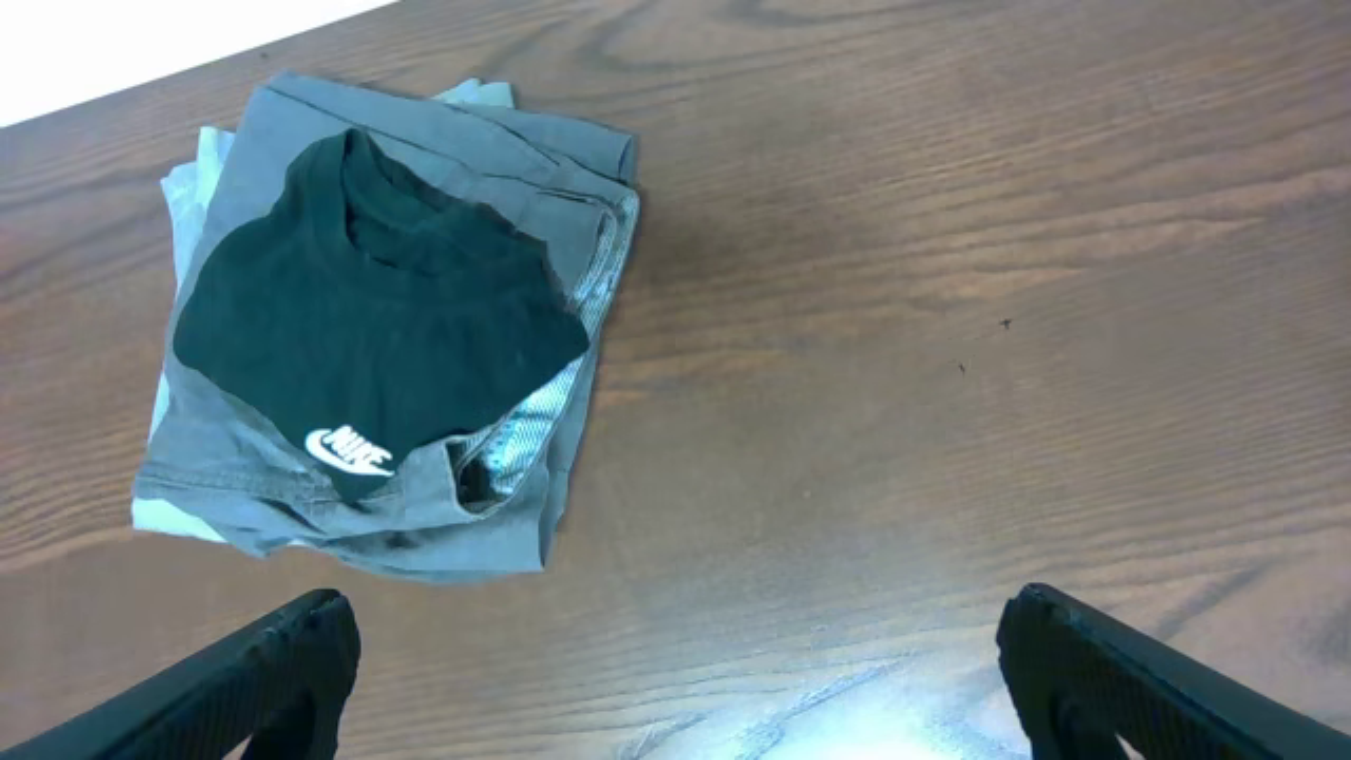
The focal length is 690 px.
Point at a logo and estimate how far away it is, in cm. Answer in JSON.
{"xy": [334, 446], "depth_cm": 32.8}
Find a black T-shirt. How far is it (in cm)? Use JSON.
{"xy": [376, 319], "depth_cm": 34.3}
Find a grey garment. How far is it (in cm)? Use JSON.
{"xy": [528, 161], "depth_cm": 41.2}
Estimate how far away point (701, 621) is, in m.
0.386
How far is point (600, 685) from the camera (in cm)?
38.5
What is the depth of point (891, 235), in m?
0.424
